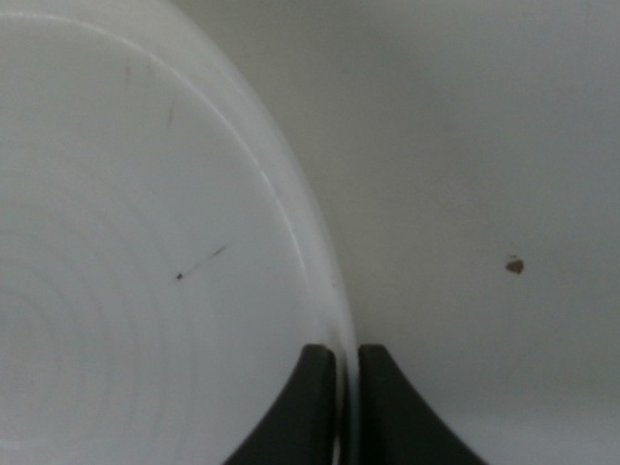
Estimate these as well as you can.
Depth to pixel (528,355), please.
Answer:
11.2 cm
Looking at this photo, what's the depth of pixel (523,390)?
Answer:
11.2 cm
Distance between pixel (528,355) and pixel (225,180) please
Answer:
7.0 cm
